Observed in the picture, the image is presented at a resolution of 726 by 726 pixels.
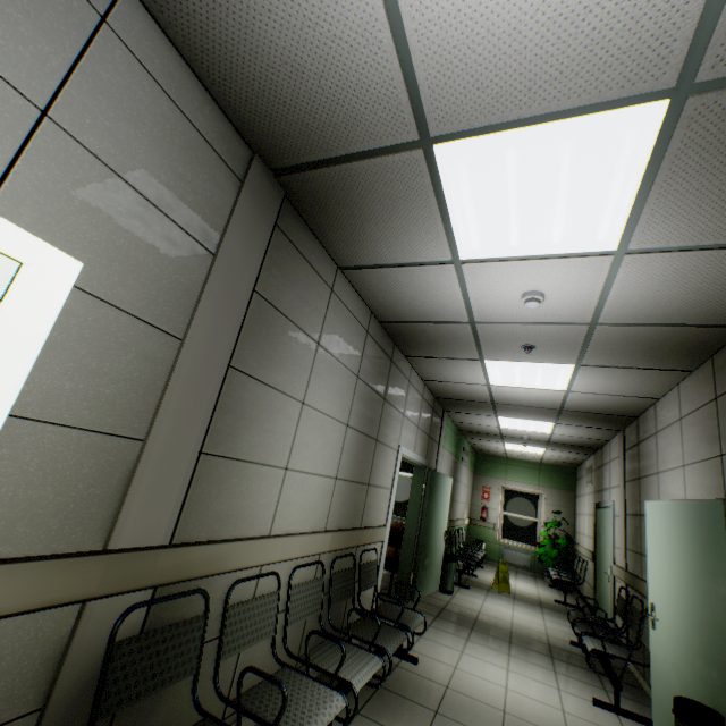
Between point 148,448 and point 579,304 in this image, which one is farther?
point 579,304

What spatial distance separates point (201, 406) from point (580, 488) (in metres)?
11.4

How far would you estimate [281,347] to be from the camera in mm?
2467

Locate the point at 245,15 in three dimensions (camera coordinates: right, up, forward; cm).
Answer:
(-47, 139, 145)

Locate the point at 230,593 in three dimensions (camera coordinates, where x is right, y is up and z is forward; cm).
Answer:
(-75, -131, 206)

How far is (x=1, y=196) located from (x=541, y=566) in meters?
13.2

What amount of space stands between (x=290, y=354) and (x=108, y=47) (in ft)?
5.61

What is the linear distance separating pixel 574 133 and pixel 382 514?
4.11 metres

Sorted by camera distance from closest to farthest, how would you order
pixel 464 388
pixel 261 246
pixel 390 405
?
pixel 261 246, pixel 390 405, pixel 464 388

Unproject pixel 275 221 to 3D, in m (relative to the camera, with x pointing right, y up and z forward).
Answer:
(-0.55, 0.89, 2.28)

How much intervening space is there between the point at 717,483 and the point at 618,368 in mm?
1279

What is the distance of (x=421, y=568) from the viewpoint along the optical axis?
19.5 ft

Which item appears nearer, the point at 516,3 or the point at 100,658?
the point at 516,3

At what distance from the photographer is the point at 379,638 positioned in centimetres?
299

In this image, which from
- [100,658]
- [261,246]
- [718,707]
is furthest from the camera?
[718,707]

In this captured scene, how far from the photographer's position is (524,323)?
11.1 feet

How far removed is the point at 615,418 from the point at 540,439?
281cm

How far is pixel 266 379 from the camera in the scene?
2.34m

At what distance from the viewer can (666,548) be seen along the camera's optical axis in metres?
3.44

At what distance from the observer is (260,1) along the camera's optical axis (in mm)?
1395

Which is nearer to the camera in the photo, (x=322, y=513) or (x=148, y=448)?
(x=148, y=448)

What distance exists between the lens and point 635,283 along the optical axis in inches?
98.3

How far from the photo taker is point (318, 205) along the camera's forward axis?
2.41 metres
